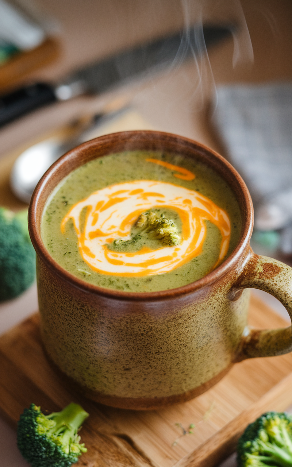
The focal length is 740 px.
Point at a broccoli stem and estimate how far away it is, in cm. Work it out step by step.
Location: (68, 423)
Edge pixels: (63, 448), (75, 404)
Apparent span = sqrt((75 - 63)^2 + (448 - 404)^2) = 46 px
True span: about 1.8 cm
Distance from the camera = focal length * true span / apparent span = 740 * 1.8 / 46 = 29.0 cm
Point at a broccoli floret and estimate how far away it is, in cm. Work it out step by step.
Location: (159, 227)
Edge pixels: (140, 215), (180, 241)
Apparent span = sqrt((180 - 140)^2 + (241 - 215)^2) = 48 px
True span: about 1.8 cm
Distance from the camera = focal length * true span / apparent span = 740 * 1.8 / 48 = 27.8 cm
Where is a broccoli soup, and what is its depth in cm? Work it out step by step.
Location: (140, 221)
Edge pixels: (41, 226), (240, 218)
Apparent span = sqrt((240 - 41)^2 + (226 - 218)^2) = 199 px
True span: about 7.8 cm
Distance from the camera = focal length * true span / apparent span = 740 * 7.8 / 199 = 29.0 cm
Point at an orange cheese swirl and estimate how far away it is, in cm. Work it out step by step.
Location: (125, 213)
Edge pixels: (62, 230), (229, 223)
Apparent span = sqrt((229 - 62)^2 + (230 - 223)^2) = 167 px
True span: about 6.6 cm
Distance from the camera = focal length * true span / apparent span = 740 * 6.6 / 167 = 29.2 cm
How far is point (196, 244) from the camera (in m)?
0.283
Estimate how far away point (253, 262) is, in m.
0.273
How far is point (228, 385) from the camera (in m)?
0.317
